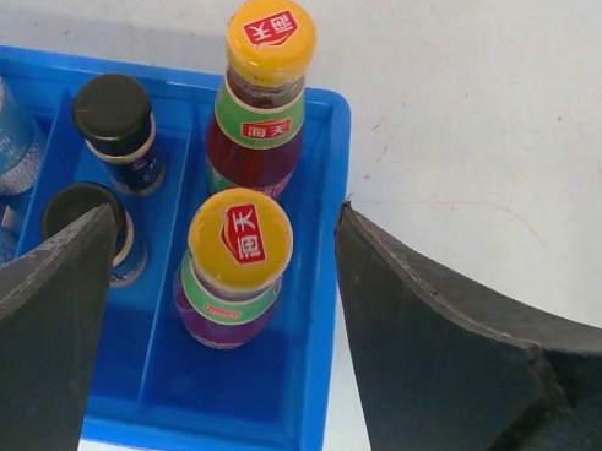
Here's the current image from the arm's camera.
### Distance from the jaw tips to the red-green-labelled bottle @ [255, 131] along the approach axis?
0.074 m.

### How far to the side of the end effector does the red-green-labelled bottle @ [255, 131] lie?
0.014 m to the right.

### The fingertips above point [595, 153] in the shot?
No.

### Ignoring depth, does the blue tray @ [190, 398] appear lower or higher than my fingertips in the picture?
Lower.

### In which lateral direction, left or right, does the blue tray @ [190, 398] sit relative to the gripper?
Left.

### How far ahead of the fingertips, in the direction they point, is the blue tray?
0.009 m.

